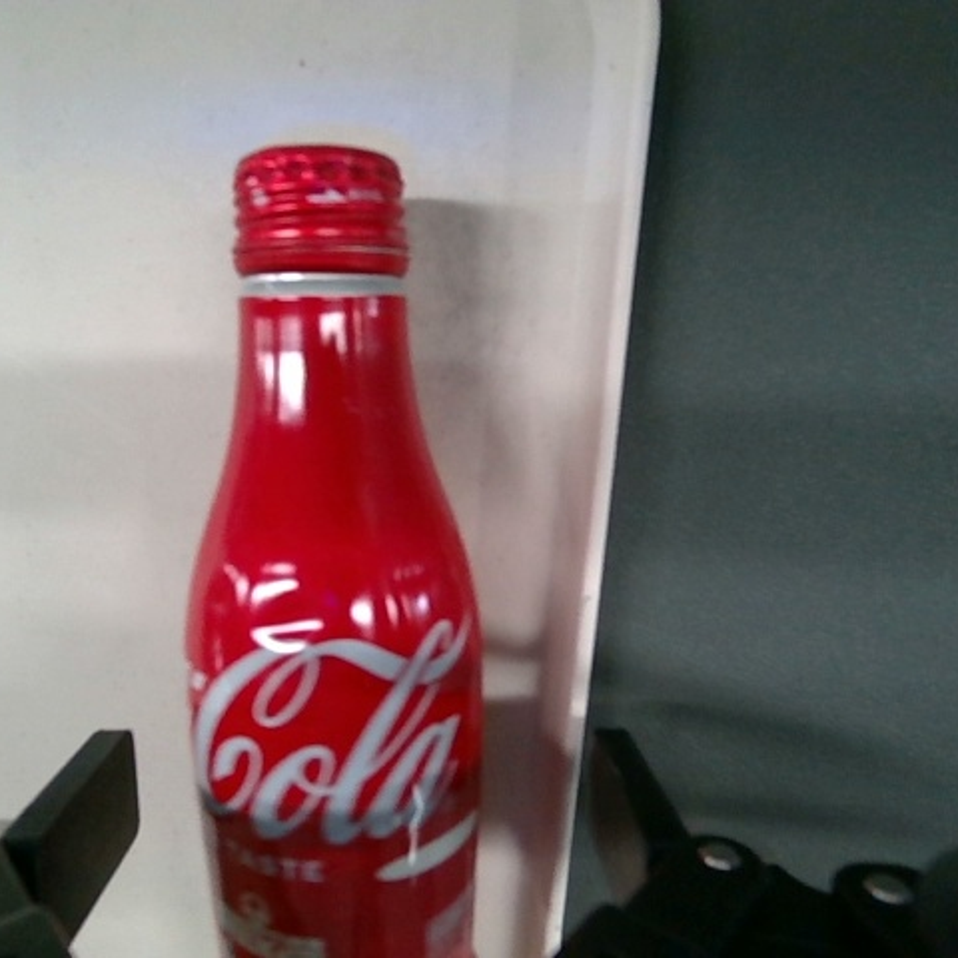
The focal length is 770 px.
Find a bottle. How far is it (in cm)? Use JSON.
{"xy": [334, 643], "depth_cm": 11.6}
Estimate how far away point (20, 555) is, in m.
0.181
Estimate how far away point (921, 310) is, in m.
0.146
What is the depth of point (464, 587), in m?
0.131
